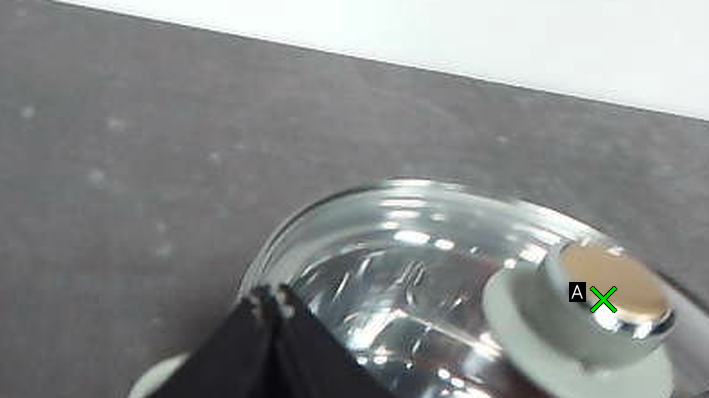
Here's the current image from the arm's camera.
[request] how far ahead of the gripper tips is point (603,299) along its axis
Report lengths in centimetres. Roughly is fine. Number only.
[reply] 13
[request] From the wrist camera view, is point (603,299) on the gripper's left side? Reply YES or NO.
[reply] NO
